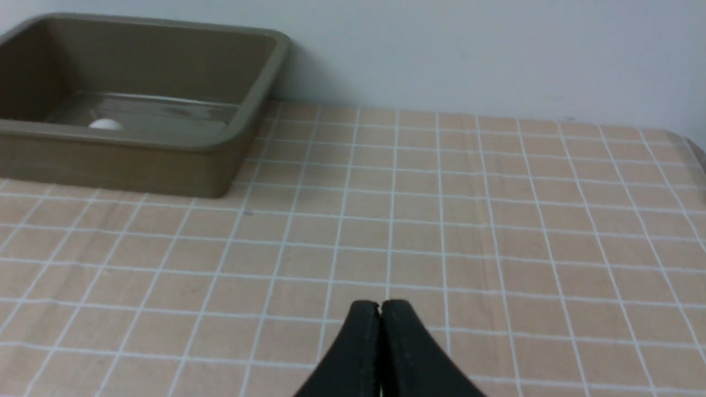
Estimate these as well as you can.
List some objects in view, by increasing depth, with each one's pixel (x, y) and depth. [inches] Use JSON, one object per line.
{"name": "small white object", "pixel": [105, 123], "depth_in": 20.4}
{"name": "brown open box", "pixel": [124, 103], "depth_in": 24.0}

